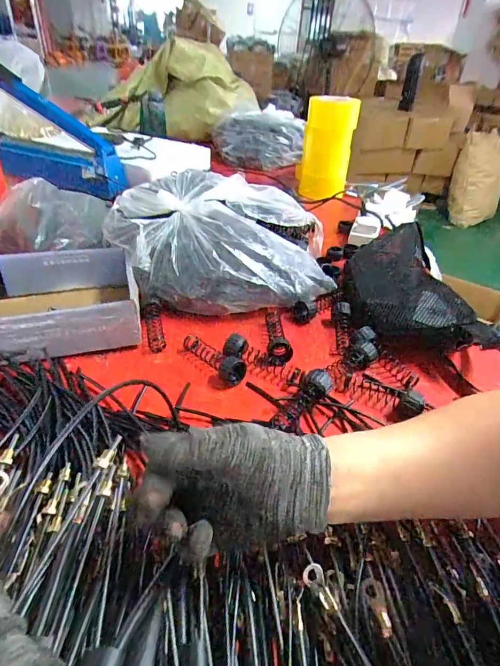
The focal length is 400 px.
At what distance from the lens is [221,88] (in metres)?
1.352

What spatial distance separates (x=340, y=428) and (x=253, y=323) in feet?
0.703

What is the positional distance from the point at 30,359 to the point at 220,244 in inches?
11.16

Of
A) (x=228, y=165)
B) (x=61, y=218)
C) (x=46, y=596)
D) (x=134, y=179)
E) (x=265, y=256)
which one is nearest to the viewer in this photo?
(x=46, y=596)

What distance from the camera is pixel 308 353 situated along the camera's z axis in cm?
52.8

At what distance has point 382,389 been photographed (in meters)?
0.480

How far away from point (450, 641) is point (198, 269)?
463 millimetres

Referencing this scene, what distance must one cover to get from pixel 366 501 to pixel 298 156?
110.7 centimetres

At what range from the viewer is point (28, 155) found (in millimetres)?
1015

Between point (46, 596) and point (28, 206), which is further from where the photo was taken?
point (28, 206)

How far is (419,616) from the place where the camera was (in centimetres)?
28.8

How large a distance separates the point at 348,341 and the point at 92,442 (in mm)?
339

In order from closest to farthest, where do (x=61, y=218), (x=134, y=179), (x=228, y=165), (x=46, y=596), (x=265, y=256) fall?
(x=46, y=596), (x=265, y=256), (x=61, y=218), (x=134, y=179), (x=228, y=165)

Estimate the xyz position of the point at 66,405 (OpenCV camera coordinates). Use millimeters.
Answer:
(-186, 73, 405)

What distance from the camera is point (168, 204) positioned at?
631mm

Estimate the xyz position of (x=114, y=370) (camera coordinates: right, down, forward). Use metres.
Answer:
(-0.165, 0.045, 0.485)

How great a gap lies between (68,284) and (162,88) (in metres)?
1.019

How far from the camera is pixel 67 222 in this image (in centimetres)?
67.9

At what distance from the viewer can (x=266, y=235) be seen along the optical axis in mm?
594

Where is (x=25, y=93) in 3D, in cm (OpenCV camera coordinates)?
(-52.9, -56.5, 93.8)

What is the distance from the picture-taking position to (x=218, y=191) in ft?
2.287

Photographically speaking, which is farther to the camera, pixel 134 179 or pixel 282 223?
pixel 134 179
